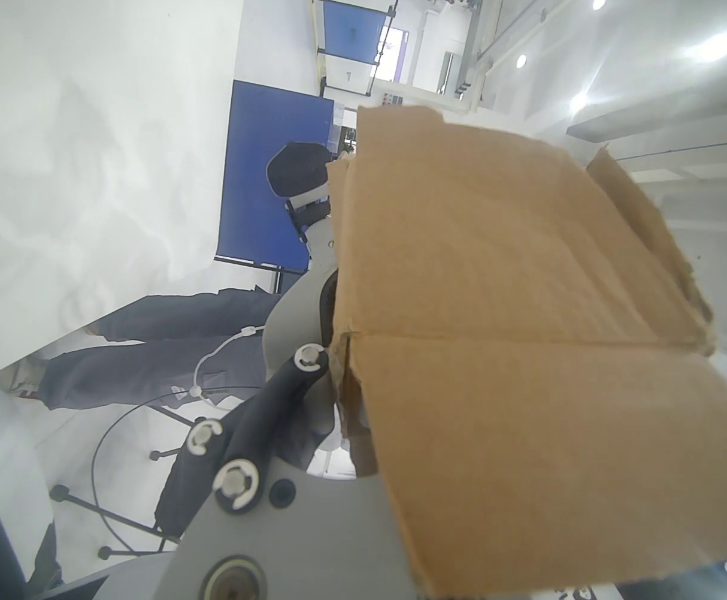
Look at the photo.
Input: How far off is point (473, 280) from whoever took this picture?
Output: 3.5 inches
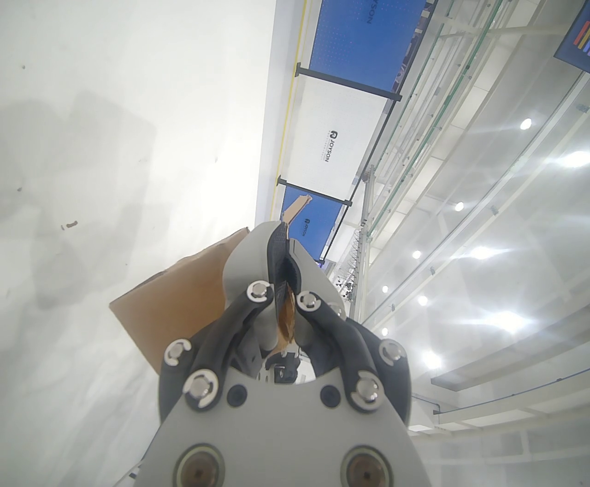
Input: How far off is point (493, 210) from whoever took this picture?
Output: 140.3 inches
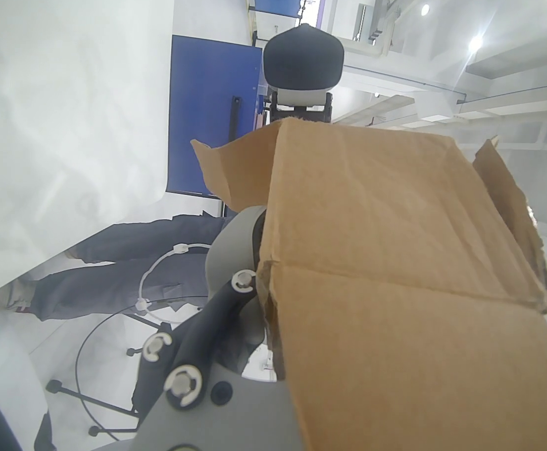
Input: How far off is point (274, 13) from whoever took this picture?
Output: 172.1 inches
